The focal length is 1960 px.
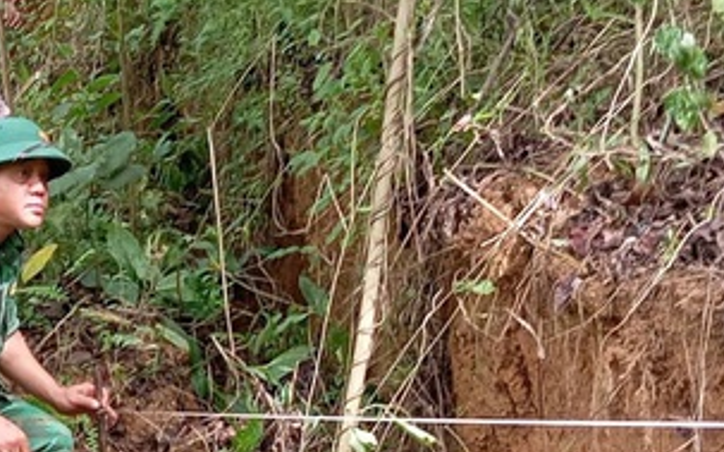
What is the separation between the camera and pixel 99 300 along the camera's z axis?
243 inches

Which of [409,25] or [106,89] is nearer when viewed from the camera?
[409,25]

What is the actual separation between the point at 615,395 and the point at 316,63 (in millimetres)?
1833

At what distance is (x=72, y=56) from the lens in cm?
675

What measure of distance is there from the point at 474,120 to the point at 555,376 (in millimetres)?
770

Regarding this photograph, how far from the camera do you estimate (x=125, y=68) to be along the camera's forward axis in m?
6.31

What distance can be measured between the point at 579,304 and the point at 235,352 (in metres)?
1.43

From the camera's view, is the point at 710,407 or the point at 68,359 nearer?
the point at 710,407

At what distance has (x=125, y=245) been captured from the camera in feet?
20.1

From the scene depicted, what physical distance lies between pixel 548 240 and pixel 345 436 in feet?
2.98

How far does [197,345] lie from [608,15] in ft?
5.53

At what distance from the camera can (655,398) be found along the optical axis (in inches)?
187

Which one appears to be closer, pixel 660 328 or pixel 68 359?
pixel 660 328

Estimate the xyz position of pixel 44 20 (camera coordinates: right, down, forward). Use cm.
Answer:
(-114, -74, 702)

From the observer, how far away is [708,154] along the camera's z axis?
4833 mm

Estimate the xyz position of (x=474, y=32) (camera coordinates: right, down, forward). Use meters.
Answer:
(0.32, -0.55, 5.64)

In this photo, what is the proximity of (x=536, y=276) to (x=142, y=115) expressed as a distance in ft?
6.75

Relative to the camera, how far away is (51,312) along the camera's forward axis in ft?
20.0

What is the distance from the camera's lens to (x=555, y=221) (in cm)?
505

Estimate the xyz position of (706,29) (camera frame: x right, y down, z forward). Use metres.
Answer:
(0.91, -0.52, 5.24)

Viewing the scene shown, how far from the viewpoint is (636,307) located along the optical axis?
15.7 ft
